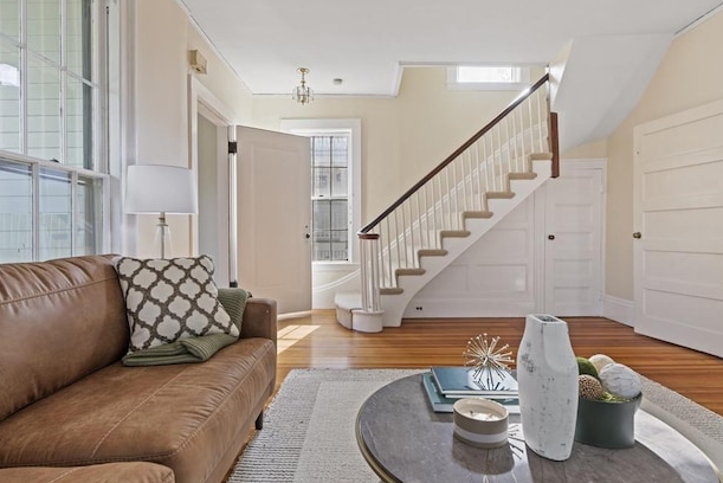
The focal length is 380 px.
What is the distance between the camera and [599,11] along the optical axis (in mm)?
3035

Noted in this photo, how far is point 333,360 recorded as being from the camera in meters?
3.05

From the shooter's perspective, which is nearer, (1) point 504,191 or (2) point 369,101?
(1) point 504,191

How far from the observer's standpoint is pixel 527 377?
0.95 metres

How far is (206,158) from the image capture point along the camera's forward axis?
15.2ft

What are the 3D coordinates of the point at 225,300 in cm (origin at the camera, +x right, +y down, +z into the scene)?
(-70, 30, 198)

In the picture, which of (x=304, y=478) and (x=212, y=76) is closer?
(x=304, y=478)

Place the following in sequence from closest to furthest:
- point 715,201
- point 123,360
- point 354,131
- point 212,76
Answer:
1. point 123,360
2. point 715,201
3. point 212,76
4. point 354,131

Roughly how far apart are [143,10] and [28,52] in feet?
3.15

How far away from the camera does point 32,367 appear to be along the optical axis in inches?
49.1

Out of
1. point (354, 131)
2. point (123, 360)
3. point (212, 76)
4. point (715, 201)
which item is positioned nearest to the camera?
point (123, 360)

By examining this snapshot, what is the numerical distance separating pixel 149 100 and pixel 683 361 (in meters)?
4.37

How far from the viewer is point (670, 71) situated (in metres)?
3.50

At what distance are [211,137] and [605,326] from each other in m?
4.89

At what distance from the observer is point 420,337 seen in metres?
3.67

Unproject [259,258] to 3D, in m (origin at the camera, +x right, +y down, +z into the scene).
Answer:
(-1.14, 0.19, 4.32)

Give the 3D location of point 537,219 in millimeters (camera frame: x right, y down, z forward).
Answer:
(2078, -258, 4496)

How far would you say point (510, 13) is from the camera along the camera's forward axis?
306 cm

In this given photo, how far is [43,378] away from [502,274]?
13.8 ft

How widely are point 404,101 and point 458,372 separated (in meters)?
4.21

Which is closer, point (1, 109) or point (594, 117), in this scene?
point (1, 109)

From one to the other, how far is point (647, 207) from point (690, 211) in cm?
41

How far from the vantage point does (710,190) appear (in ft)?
10.1
